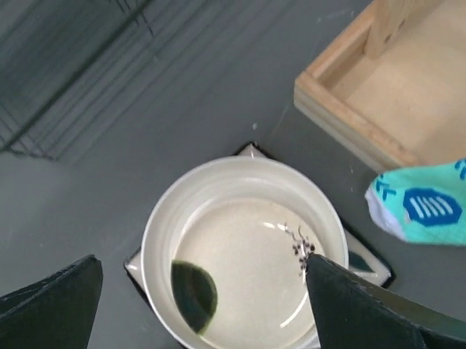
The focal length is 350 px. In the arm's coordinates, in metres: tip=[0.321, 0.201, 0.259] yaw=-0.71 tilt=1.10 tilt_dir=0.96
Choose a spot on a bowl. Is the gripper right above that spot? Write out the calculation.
Bowl: pixel (231, 181)
Spot straight below the gripper: (244, 281)
Gap right in the image: about -0.010 m
Gap up in the image: about 0.098 m
Image right, in the arm's axes = (cos(yaw), sin(yaw)) = (cos(-0.71), sin(-0.71)) = (0.758, -0.652)
Image up, in the arm's axes = (-sin(yaw), cos(yaw)) = (0.652, 0.758)
Move = gap right * image right + gap up * image up = -0.010 * (0.758, -0.652) + 0.098 * (0.652, 0.758) = (0.056, 0.081) m
New position = tip + move = (0.321, 0.201) + (0.056, 0.081) = (0.377, 0.282) m
Length of the move = sqrt(0.056^2 + 0.081^2) = 0.098 m
Lined up (within 0.02 m)? 0.098 >= 0.02, so no
